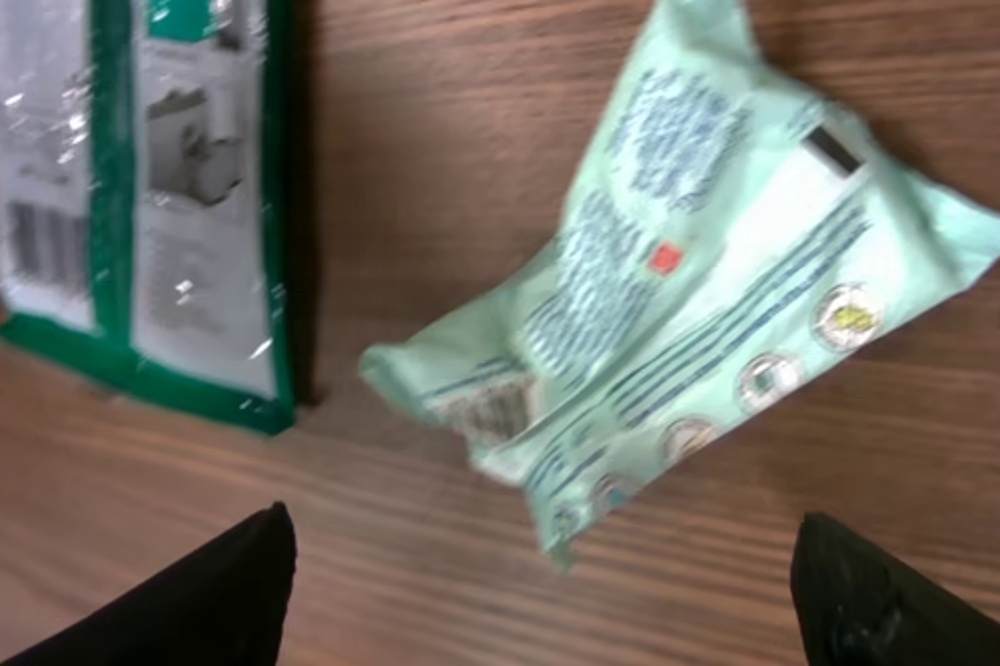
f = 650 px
Moving the gripper 30 cm ahead, are its fingertips carried past the mint wipes pack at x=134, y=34?
Answer:
Yes.
which direction does the mint wipes pack need to be dragged to reach the green packet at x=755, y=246, right or left?
Answer:
right
Camera-relative depth: does the green packet move closer or farther to get to the barcode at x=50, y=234?
Answer:
farther
